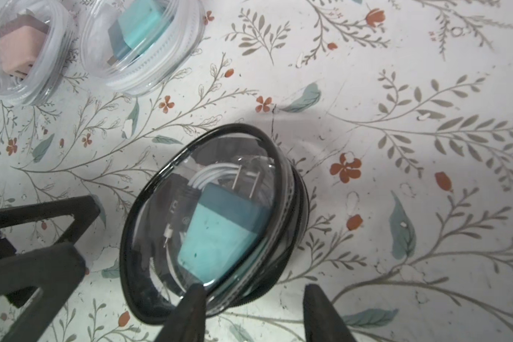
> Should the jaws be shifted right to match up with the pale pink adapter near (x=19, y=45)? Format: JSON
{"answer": false}
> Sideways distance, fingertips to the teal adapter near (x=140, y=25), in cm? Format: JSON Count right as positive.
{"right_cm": -8.4}
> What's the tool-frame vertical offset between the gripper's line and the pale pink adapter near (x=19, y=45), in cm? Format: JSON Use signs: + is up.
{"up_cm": 7.2}
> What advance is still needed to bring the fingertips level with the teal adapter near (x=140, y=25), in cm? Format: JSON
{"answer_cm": 13.8}
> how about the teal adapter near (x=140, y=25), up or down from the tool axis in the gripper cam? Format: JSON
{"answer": "up"}
